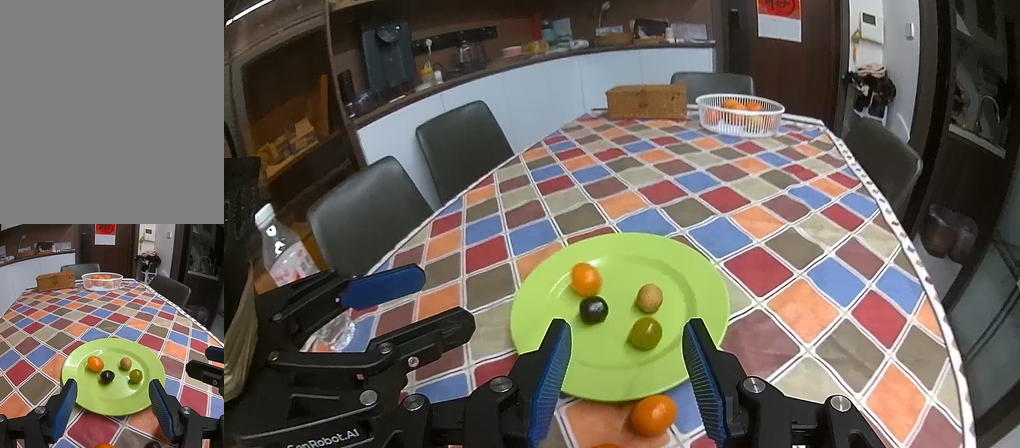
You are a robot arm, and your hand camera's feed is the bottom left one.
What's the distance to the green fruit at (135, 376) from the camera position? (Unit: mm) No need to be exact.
287 mm

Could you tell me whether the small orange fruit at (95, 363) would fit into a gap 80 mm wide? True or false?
True

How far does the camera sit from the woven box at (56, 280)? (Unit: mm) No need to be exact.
823 mm

